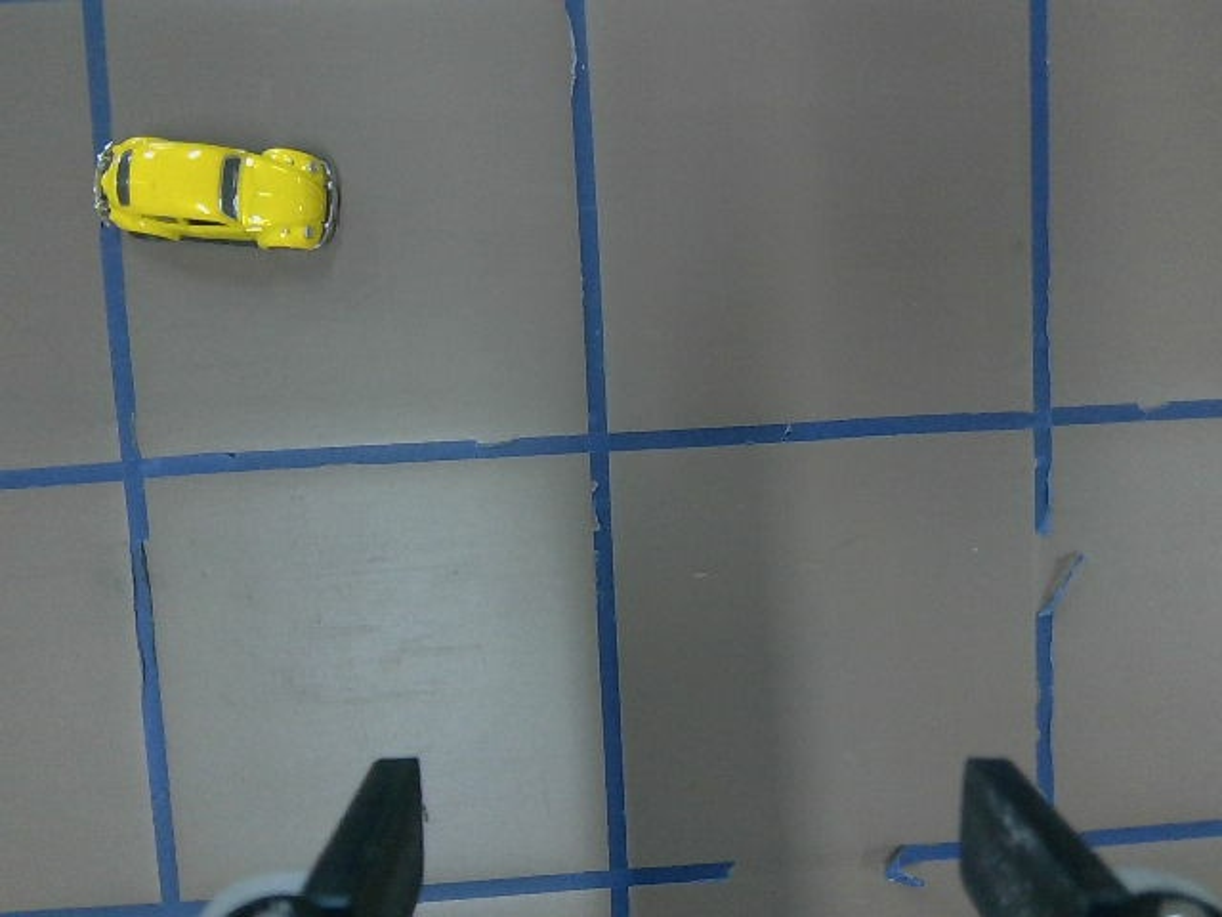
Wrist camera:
the car @ x=216, y=191 - width (mm)	46
approx. length of the car @ x=216, y=191 (mm)	115
the car @ x=216, y=191 depth estimate (mm)	425
